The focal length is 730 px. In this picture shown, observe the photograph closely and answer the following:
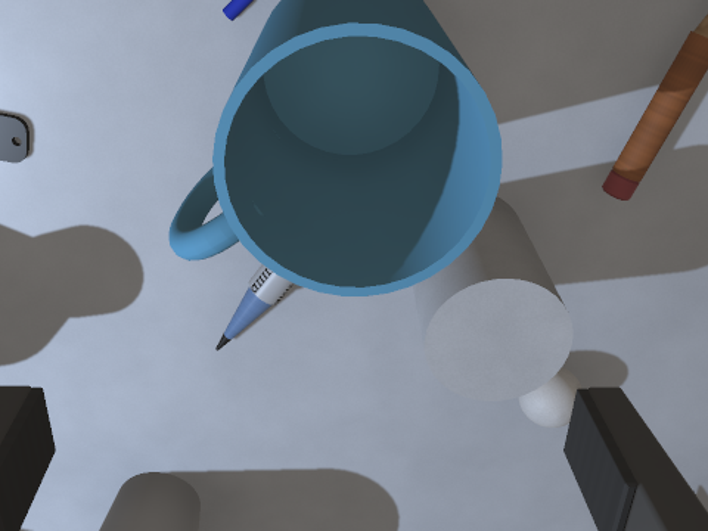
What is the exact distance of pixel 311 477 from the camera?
15.42 inches

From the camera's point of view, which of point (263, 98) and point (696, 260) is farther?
point (696, 260)

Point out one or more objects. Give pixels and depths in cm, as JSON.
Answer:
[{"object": "mug", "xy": [348, 151], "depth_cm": 30.1}, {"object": "ball", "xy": [552, 400], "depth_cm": 33.5}, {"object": "cylinder", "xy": [494, 316], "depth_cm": 25.4}, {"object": "marker", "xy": [668, 102], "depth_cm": 28.6}]

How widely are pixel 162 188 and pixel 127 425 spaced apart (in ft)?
0.447

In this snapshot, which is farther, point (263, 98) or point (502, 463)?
point (502, 463)

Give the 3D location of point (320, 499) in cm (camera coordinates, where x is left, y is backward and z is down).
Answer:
(1.8, -40.0, 12.8)

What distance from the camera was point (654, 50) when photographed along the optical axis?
0.288 meters

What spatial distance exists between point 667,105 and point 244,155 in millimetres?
170

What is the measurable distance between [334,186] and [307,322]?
0.095m

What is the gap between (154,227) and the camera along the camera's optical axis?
0.320 m

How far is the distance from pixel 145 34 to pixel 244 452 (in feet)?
0.706

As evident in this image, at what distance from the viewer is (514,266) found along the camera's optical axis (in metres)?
0.255

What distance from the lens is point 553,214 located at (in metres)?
0.321

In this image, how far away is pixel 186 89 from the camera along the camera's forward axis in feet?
0.956

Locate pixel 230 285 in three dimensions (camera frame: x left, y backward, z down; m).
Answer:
(0.057, -0.335, 0.009)

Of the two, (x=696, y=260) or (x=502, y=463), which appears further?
(x=502, y=463)

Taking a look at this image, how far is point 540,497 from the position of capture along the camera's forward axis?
0.401 metres

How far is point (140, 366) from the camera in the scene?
356 millimetres
